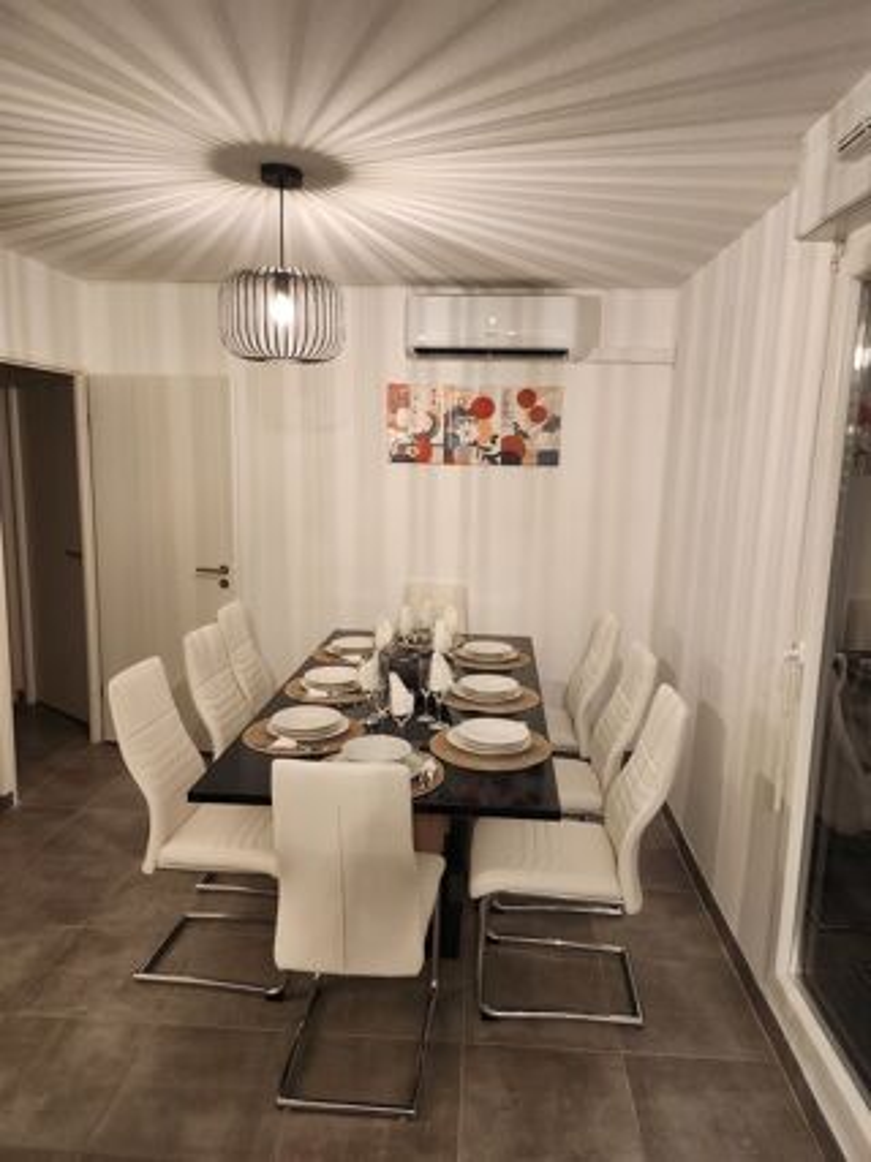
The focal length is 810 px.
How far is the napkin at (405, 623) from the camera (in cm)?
358.7
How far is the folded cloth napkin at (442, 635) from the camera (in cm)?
323.1
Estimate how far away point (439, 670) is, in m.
2.748
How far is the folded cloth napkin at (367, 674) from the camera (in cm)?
279.0
